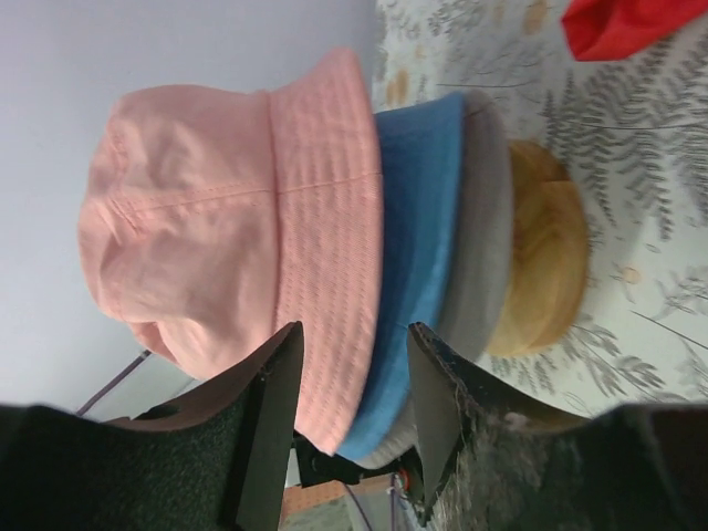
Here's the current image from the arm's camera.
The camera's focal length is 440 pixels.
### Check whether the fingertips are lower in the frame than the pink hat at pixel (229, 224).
Yes.

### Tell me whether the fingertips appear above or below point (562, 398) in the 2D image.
Above.

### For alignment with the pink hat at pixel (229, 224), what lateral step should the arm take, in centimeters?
Left by 5.8 centimeters.

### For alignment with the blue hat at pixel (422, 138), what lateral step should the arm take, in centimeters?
Right by 3.1 centimeters.

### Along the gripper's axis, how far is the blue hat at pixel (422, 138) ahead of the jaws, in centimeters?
Approximately 9.7 centimeters.

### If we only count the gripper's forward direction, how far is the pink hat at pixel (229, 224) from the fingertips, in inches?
Approximately 2.4 inches.

